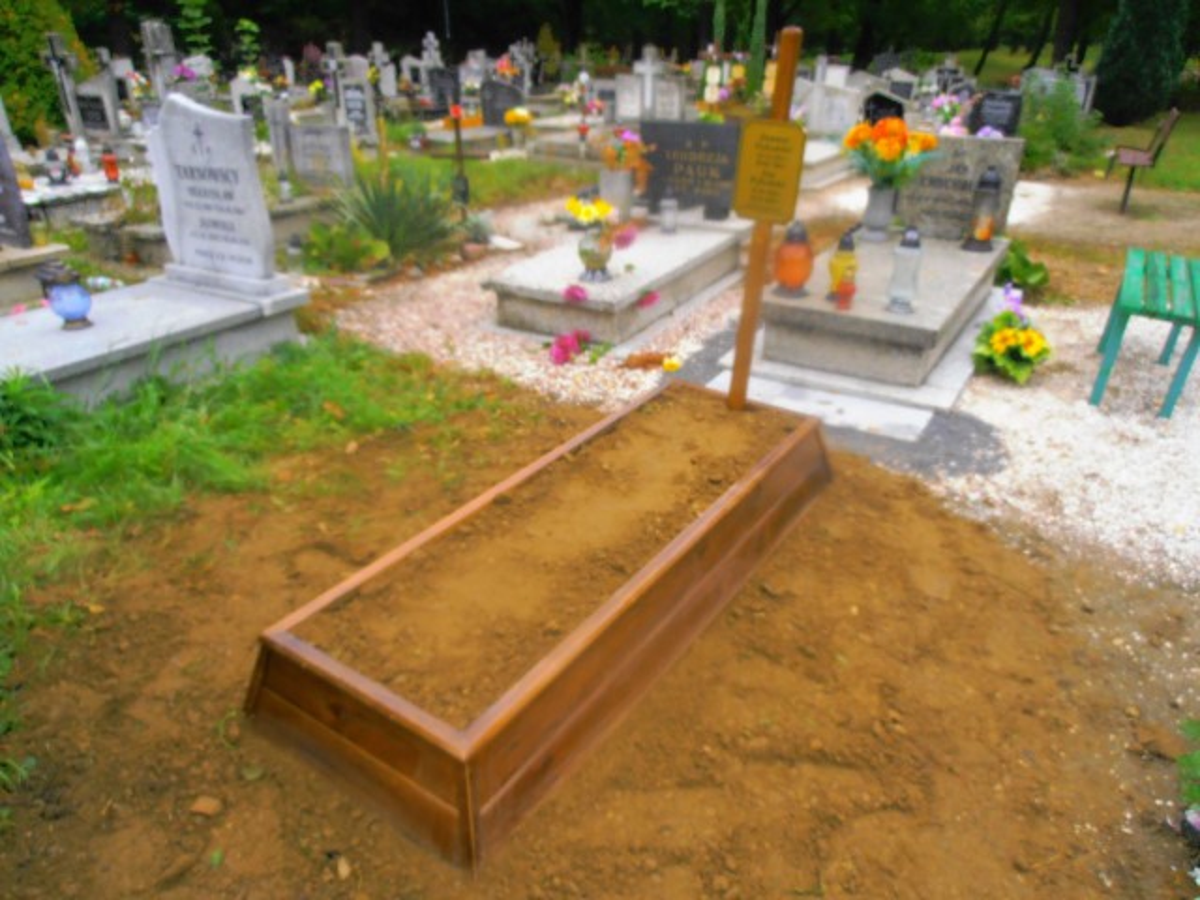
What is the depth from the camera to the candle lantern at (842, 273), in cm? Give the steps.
Opposite edges: (849, 228), (846, 309)
True span parallel to the image plane ≈ 37.4 cm
Apparent span = sqrt((849 - 846)^2 + (309 - 228)^2) = 81 px
Focal length ≈ 830 px
Depth = focal length * true span / apparent span = 830 * 37.4 / 81 = 383.2 cm
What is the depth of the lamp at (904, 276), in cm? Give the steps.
Opposite edges: (912, 228), (899, 314)
True span parallel to the image plane ≈ 39.9 cm
Apparent span = sqrt((912 - 899)^2 + (314 - 228)^2) = 87 px
Depth = focal length * true span / apparent span = 830 * 39.9 / 87 = 380.7 cm
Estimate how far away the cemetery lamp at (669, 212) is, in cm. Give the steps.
Opposite edges: (668, 196), (668, 232)
True span parallel to the image plane ≈ 24.2 cm
Apparent span = 232 - 196 = 36 px
Depth = focal length * true span / apparent span = 830 * 24.2 / 36 = 557.9 cm
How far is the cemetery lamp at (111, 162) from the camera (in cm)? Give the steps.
Opposite edges: (107, 146), (112, 183)
True span parallel to the image plane ≈ 31.5 cm
Apparent span = sqrt((112 - 107)^2 + (183 - 146)^2) = 37 px
Depth = focal length * true span / apparent span = 830 * 31.5 / 37 = 706.6 cm
